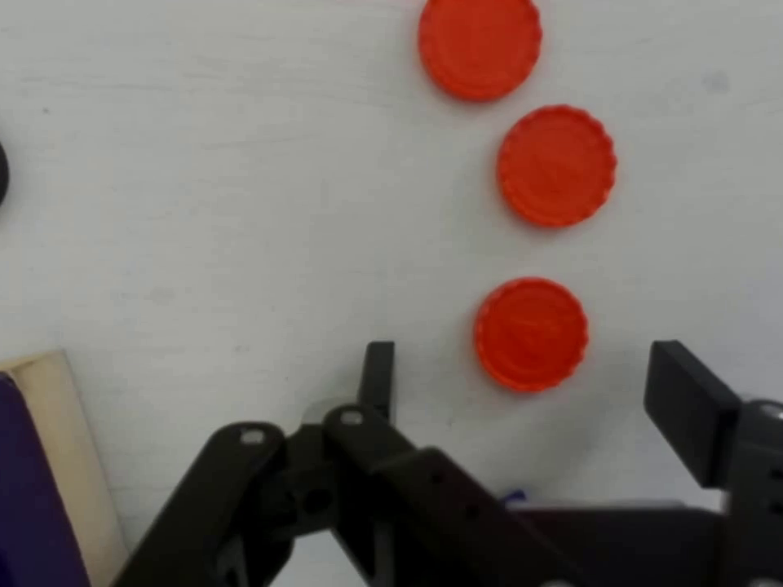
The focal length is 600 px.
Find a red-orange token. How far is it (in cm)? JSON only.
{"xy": [531, 320], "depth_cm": 16.4}
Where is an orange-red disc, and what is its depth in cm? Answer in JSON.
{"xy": [556, 160], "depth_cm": 16.0}
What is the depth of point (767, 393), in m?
0.179
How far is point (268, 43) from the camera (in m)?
0.152
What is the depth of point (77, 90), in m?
0.148
